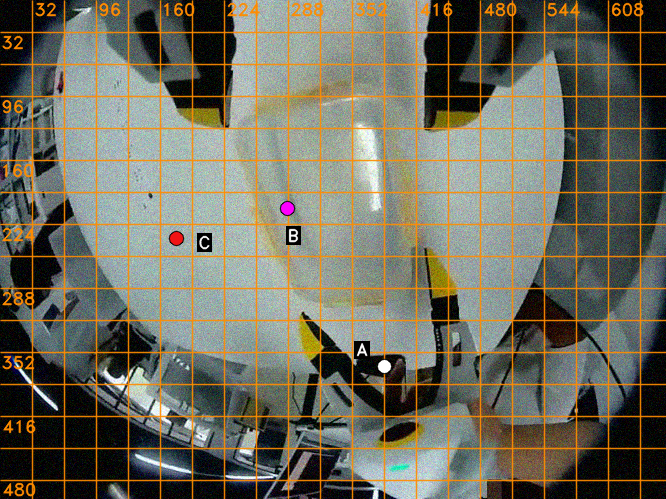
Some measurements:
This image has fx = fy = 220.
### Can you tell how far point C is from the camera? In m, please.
0.275

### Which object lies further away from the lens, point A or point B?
point A

